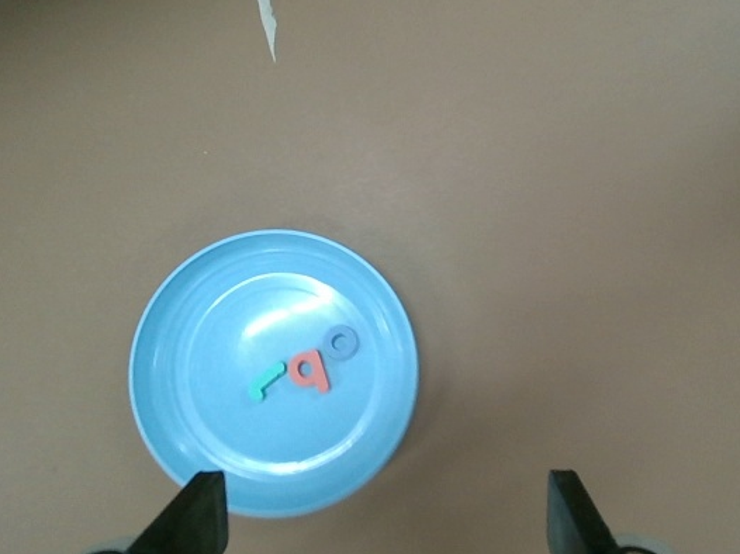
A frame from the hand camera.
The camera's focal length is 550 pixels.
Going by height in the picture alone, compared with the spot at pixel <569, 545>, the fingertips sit higher.
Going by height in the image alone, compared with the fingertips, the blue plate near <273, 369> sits higher.
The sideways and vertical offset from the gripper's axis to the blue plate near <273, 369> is 3.9 inches left and 1.0 inches down.
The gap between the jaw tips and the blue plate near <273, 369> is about 9.8 inches.
